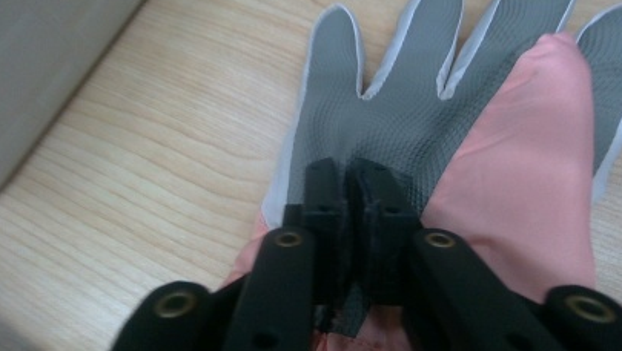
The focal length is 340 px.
Operator: Please tell me the depth of the glove @ (415, 88) as seen from the camera.
Robot: roughly 12 cm
Operator: is the camera less than 3 cm away from pixel (267, 282)
Reply YES or NO.
Robot: NO
Operator: I'd like the distance from the camera to pixel (389, 13).
Robot: roughly 16 cm
Operator: How far away does pixel (386, 5) sit from the point where this was shot?
Robot: roughly 17 cm
Operator: How far is pixel (49, 160) from where the picture was taken?
Robot: roughly 16 cm
Operator: depth check: pixel (512, 230) beyond pixel (72, 272)? Reply YES or NO.
Robot: NO
